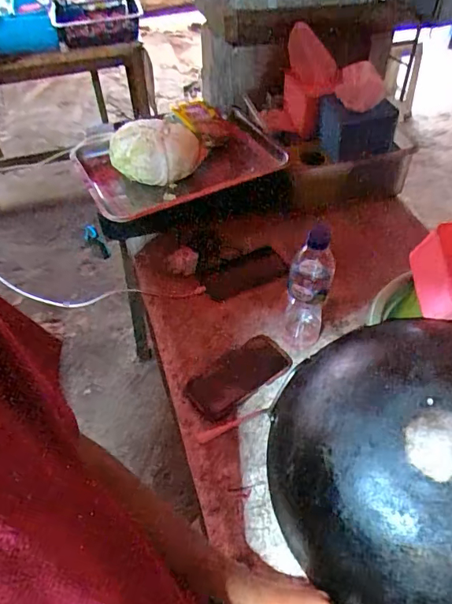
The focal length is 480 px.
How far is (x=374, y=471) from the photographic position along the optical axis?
1.677 feet

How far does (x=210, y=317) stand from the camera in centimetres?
84.5

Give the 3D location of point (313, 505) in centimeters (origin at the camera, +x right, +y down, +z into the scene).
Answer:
(10.0, 23.3, 54.7)

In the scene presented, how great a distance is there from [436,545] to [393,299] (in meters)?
0.388

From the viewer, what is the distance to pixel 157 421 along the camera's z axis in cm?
175.9

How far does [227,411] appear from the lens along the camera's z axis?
71.9 centimetres

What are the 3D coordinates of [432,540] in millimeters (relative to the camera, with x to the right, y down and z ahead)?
(205, 237, 474)

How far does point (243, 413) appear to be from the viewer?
720mm

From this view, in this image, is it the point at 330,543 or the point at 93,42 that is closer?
the point at 330,543

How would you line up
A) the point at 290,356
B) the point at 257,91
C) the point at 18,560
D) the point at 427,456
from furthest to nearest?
the point at 257,91 > the point at 290,356 > the point at 427,456 > the point at 18,560

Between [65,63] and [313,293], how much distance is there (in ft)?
5.962

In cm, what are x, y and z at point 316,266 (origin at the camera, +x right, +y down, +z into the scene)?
(13.7, -5.4, 71.9)

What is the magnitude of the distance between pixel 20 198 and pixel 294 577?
2.498m

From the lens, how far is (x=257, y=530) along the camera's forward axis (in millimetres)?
613

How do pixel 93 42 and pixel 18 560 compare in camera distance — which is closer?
pixel 18 560

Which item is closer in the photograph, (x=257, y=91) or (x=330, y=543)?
(x=330, y=543)

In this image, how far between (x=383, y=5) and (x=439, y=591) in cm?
122.0

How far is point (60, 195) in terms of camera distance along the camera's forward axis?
2.550 meters

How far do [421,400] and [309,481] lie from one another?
15.9cm

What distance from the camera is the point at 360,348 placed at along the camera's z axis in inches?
24.83

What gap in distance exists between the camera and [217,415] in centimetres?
71.5

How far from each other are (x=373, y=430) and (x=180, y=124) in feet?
2.377

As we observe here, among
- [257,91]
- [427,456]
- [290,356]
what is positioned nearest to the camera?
[427,456]
